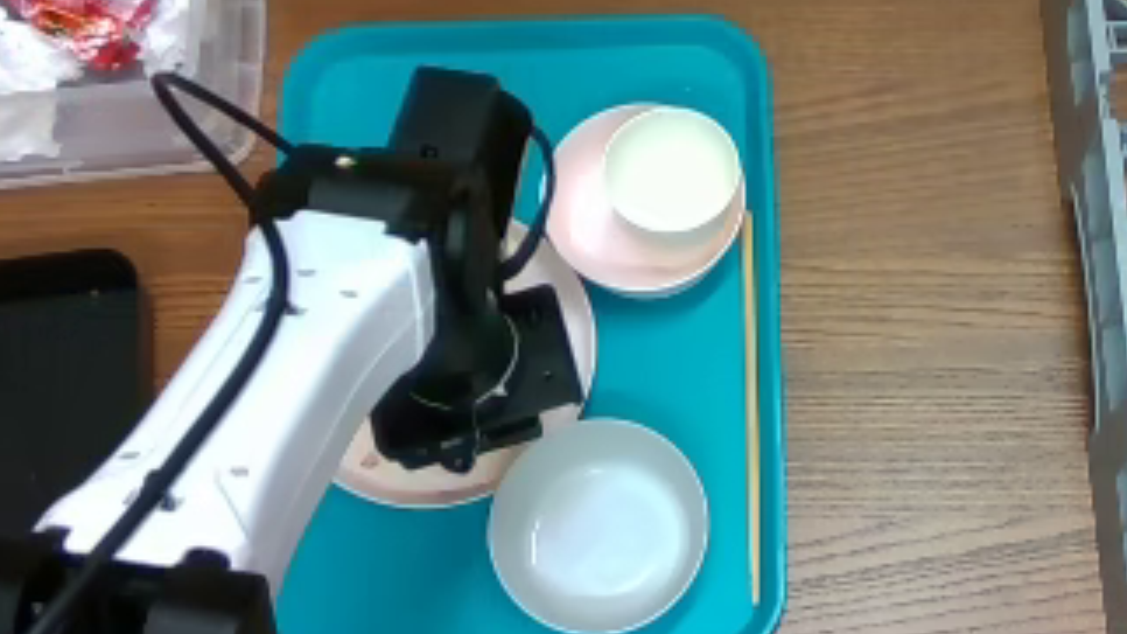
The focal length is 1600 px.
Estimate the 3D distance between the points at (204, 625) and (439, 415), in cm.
33.0
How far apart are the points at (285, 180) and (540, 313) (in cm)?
20.2
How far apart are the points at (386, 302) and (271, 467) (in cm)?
9.7
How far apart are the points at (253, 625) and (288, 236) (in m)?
0.181
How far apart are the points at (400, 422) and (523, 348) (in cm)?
6.8
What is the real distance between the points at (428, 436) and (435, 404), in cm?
2.8
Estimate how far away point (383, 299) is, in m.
0.567
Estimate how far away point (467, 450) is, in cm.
77.8
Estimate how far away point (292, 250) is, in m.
0.568
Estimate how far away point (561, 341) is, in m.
0.779
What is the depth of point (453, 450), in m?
0.772
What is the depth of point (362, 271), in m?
0.563
